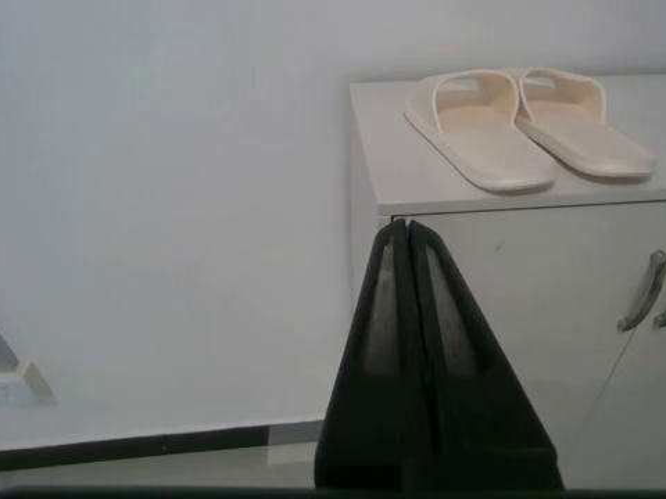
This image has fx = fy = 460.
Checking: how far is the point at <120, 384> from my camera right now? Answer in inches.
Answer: 30.8 inches
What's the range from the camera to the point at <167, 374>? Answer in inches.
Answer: 30.5 inches
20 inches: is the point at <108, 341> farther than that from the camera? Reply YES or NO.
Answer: YES
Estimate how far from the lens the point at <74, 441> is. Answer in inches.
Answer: 33.8 inches
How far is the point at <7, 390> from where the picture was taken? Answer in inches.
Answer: 29.0 inches
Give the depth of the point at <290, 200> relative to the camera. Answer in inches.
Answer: 23.8 inches
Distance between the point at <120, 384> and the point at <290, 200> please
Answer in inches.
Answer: 18.0 inches
